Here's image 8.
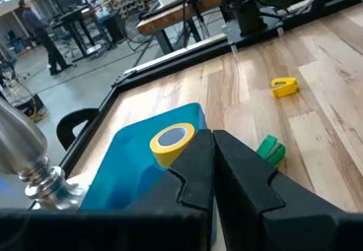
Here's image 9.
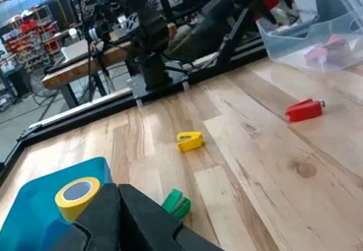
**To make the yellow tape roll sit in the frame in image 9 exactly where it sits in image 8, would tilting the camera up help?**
no

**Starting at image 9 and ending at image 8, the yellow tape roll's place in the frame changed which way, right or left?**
right

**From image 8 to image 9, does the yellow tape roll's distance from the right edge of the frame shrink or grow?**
grow

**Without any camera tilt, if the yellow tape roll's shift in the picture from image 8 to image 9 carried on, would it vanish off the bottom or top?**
bottom

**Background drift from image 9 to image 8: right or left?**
right

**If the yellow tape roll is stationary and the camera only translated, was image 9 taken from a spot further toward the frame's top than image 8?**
yes

